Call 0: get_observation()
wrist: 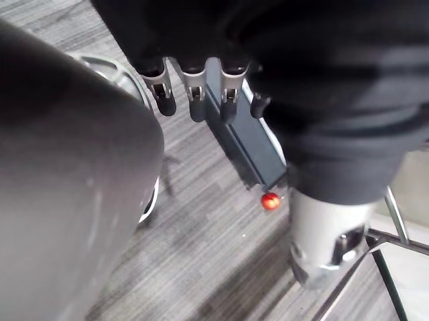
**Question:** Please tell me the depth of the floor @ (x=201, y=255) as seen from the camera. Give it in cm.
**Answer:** Maybe 66.3 centimeters.

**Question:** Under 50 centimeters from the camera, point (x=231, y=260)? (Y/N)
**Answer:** N.

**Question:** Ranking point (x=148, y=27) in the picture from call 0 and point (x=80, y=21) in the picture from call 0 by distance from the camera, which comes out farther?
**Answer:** Point (x=80, y=21) in the picture from call 0 is further.

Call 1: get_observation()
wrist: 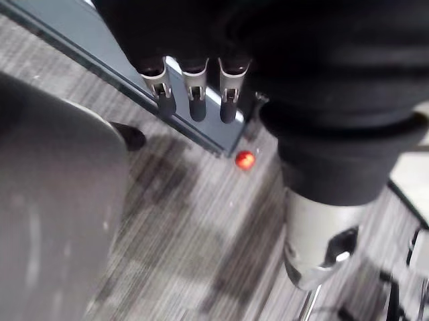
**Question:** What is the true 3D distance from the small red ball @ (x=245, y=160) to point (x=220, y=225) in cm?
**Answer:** Roughly 22.4 centimeters.

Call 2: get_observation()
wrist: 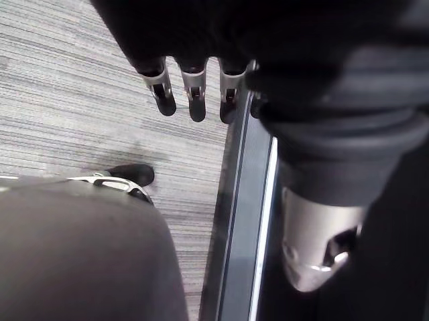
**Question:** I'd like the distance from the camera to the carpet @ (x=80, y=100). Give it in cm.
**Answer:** The depth is 54.2 centimeters.

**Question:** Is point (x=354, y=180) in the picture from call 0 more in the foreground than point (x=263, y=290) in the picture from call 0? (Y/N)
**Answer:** Y.

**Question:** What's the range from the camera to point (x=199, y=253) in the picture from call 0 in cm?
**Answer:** The depth is 66.1 centimeters.

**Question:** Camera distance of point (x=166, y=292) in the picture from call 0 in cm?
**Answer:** The camera is 62.8 centimeters from point (x=166, y=292) in the picture from call 0.

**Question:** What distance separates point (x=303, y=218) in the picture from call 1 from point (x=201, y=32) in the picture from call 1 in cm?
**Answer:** Somewhere around 10.2 centimeters.

